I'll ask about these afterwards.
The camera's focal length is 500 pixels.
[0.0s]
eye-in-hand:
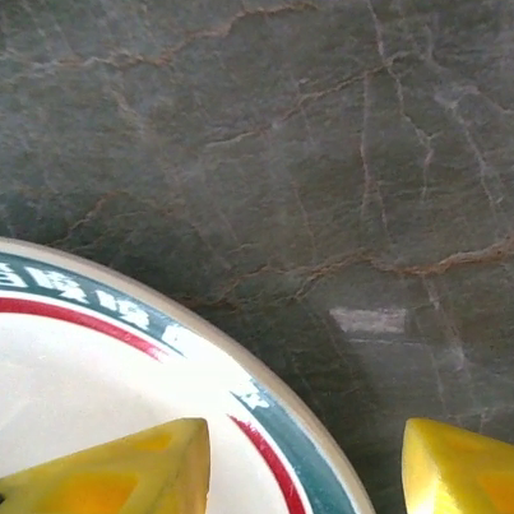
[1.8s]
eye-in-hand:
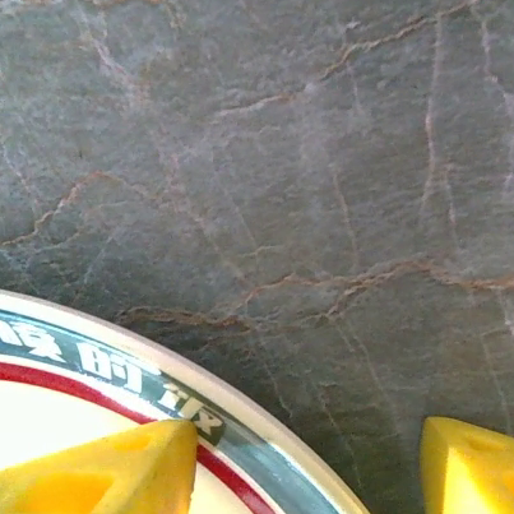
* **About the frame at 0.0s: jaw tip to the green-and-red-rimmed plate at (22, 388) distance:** 3.4 inches
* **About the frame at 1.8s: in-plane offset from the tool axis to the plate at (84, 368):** 1.5 inches left, 0.7 inches up
